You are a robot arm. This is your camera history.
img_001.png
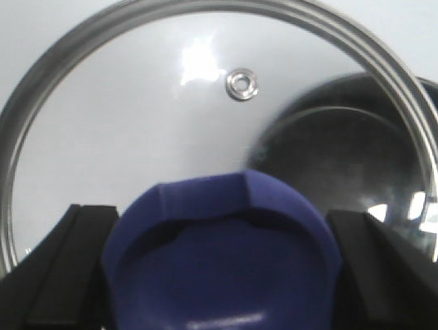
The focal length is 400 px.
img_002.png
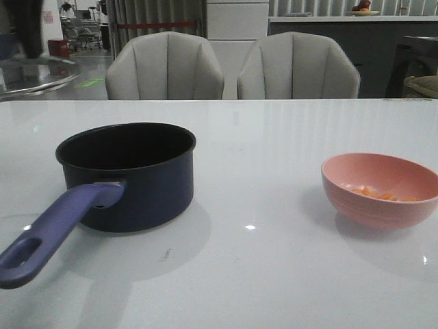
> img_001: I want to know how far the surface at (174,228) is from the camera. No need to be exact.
87 mm
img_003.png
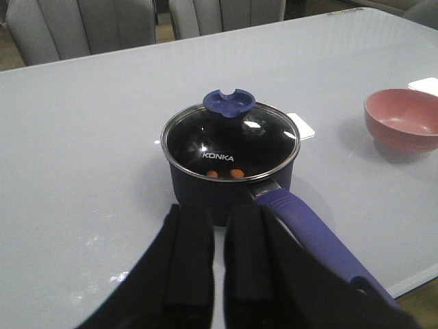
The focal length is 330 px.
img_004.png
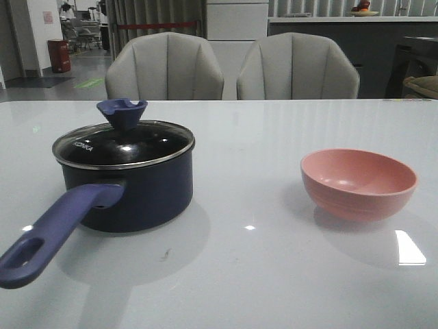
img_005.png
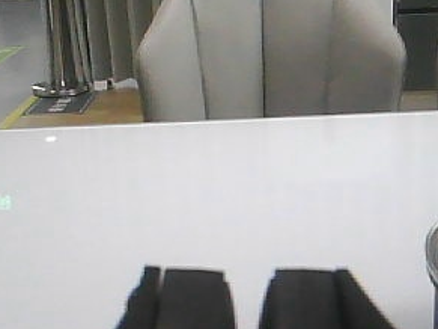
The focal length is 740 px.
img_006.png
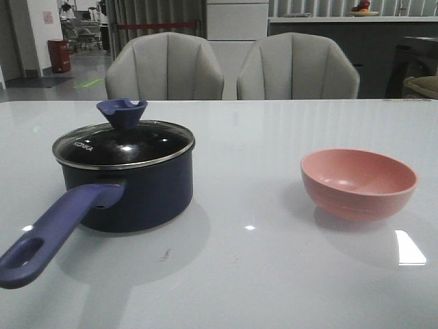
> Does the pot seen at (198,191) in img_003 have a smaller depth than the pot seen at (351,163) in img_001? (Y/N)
N
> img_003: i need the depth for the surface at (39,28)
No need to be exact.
1139 mm
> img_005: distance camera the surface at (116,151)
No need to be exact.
842 mm
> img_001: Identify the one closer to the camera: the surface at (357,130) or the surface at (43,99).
the surface at (43,99)
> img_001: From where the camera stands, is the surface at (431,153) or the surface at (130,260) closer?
the surface at (130,260)
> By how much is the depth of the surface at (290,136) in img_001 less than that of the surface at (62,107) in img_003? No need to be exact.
365 mm
